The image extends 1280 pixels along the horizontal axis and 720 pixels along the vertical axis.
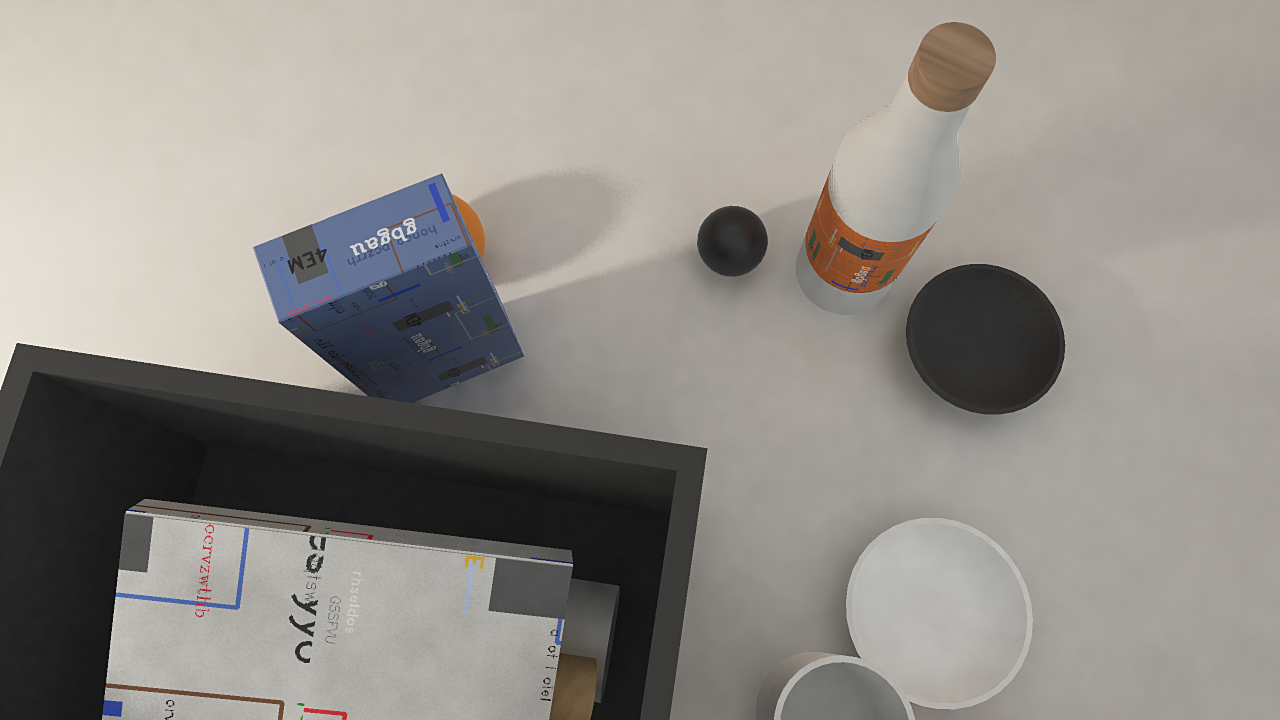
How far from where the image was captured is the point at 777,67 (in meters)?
0.635

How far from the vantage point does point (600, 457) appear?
393mm

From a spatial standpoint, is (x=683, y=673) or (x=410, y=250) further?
(x=683, y=673)

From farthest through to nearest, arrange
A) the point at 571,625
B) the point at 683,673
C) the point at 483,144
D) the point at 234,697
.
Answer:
the point at 483,144
the point at 683,673
the point at 571,625
the point at 234,697

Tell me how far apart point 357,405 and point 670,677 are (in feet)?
0.557

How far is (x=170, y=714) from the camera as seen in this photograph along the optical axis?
0.401m

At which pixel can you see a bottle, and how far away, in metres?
(894, 175), 0.432 metres

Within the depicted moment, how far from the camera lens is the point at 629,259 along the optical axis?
599mm

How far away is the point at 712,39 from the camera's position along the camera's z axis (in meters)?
0.641

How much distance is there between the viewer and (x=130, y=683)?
397 millimetres

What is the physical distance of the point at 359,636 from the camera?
0.406 m

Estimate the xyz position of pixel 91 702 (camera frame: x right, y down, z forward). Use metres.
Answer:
(-0.280, 0.175, 0.486)

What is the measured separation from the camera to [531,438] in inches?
15.57

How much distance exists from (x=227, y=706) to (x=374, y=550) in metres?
0.091

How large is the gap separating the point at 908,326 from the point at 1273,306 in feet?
0.765

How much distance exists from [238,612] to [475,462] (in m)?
0.122

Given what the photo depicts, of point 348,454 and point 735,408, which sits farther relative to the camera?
point 735,408

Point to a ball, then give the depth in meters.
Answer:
(732, 241), 0.557 meters

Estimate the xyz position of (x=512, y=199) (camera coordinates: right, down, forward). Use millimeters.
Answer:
(-82, -103, 611)
